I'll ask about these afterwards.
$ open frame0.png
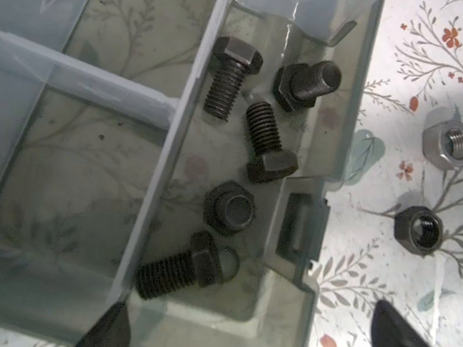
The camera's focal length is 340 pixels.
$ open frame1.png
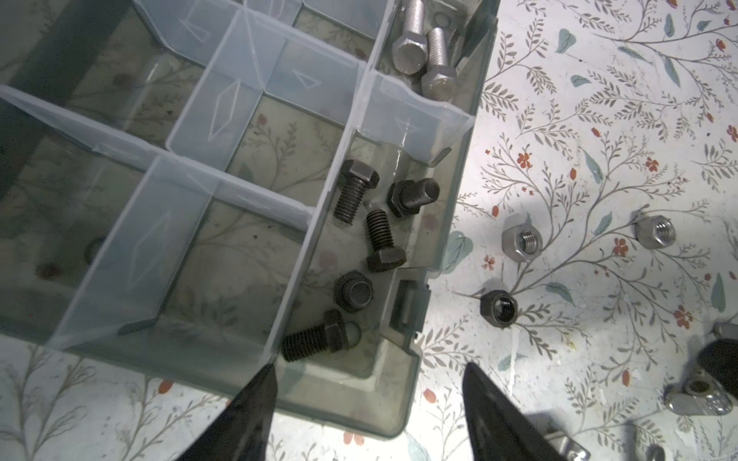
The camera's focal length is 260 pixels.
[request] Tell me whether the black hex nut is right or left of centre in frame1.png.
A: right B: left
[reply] A
